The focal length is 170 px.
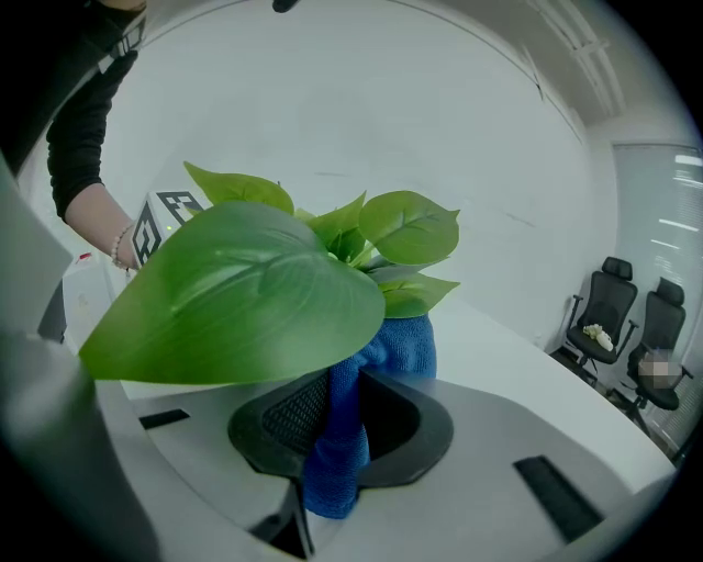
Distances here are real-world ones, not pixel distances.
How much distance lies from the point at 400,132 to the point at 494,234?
474 millimetres

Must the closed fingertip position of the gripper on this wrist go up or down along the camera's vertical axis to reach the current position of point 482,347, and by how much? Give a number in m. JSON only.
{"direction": "down", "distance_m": 0.185}

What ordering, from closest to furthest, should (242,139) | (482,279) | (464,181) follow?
1. (242,139)
2. (464,181)
3. (482,279)

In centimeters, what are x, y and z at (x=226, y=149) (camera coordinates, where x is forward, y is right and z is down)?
(32.5, -34.4, -36.3)

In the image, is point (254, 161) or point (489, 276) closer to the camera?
point (254, 161)

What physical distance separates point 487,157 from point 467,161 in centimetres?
10.9

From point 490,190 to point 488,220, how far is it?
107 millimetres

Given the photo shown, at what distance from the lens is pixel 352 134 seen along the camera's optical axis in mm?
358

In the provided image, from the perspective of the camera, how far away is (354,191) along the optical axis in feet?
1.334

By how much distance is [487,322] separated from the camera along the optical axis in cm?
48.5

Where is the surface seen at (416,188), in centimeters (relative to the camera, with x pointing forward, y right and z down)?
(41.7, 18.7, -26.0)

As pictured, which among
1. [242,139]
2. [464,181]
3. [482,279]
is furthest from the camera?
[482,279]

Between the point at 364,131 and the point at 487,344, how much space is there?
31.10 inches

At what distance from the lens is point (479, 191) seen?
43.4 centimetres

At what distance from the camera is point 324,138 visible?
35.5 centimetres

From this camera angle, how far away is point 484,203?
0.447 m

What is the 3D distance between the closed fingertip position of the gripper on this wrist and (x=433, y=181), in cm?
52.4

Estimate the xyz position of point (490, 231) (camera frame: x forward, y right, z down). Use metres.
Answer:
(0.476, 0.498, -0.175)

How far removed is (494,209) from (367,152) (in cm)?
48.4

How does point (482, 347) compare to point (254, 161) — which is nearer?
point (254, 161)

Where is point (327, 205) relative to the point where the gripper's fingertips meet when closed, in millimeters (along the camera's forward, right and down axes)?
(304, -52, -247)

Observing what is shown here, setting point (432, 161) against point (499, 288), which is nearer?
point (432, 161)

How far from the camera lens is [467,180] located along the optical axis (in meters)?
0.421

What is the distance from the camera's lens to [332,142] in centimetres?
36.0

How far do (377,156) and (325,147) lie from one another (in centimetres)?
13.9

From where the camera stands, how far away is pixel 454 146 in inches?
15.22

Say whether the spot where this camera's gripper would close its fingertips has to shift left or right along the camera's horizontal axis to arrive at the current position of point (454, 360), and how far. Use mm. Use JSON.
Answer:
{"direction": "right", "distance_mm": 340}
